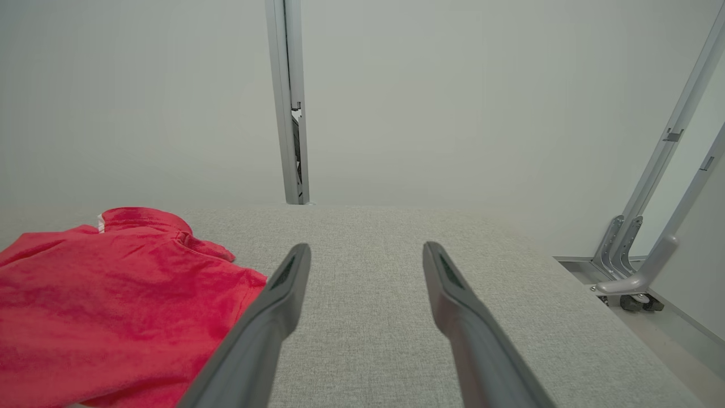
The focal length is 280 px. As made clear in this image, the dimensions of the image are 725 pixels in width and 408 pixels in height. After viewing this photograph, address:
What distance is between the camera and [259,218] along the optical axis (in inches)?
16.83

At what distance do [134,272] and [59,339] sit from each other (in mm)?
63

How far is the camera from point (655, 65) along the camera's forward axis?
0.66 metres

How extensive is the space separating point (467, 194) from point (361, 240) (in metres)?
0.55

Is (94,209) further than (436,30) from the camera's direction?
No

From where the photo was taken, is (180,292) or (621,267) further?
(621,267)

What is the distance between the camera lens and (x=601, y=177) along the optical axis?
0.80m

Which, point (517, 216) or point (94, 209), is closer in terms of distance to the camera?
point (94, 209)

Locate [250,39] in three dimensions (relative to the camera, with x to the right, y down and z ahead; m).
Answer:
(-0.250, -0.414, 0.605)

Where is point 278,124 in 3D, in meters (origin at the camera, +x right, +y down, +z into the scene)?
(-0.212, -0.255, 0.695)

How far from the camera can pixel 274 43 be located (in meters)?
0.61

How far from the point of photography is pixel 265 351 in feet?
0.22

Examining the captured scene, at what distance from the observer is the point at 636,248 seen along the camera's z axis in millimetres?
921

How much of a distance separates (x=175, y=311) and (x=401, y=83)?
65.9 centimetres

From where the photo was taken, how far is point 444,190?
812 millimetres

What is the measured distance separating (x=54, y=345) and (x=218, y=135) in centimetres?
62.0

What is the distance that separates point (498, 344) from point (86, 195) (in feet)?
3.45

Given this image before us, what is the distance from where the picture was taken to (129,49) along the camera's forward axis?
59.4 cm

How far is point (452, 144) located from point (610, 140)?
0.44 meters

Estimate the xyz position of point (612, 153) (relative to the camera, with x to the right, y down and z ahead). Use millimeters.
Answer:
(704, -207, 768)

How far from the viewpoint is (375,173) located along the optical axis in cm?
78.2

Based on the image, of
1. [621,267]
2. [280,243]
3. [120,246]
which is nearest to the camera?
[120,246]

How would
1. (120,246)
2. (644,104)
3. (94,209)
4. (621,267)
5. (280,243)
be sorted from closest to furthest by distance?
(120,246)
(280,243)
(94,209)
(644,104)
(621,267)
